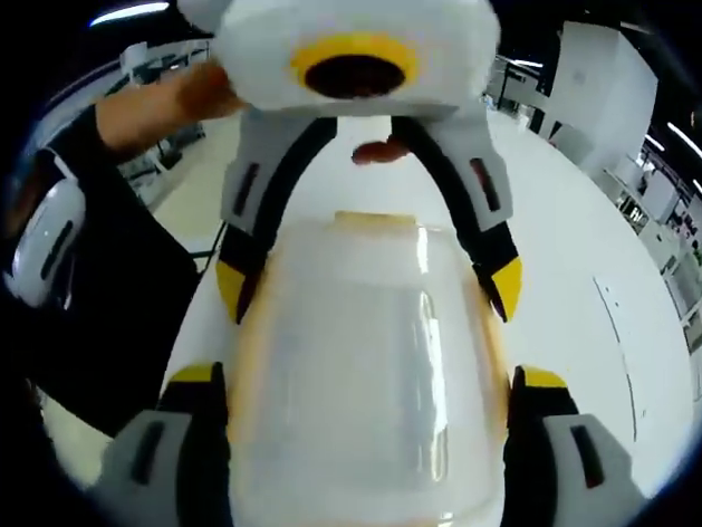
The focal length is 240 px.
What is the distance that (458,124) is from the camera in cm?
7.7

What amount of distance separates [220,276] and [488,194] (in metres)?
0.148

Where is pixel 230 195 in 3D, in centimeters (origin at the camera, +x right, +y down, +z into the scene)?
(-5.9, -3.3, 10.0)

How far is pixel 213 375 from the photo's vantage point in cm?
9.6

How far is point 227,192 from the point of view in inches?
3.90

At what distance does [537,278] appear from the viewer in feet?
0.789

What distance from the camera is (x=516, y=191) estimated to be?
1.278 feet

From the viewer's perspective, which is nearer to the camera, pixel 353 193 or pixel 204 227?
pixel 353 193

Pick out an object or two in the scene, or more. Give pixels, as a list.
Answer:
- table [587,332]
- end latch [375,221]
- storage box [369,420]
- black sleeve [117,319]

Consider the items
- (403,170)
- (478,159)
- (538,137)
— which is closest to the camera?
(478,159)

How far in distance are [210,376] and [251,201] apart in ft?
0.296

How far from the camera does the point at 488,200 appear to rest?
0.307 ft

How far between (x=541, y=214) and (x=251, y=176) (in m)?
0.485

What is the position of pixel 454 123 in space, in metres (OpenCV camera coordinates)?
(0.041, -0.058, 0.077)

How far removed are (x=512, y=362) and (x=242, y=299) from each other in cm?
23.7

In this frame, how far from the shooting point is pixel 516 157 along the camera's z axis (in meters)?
0.538

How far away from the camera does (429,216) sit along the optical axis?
31.5 centimetres
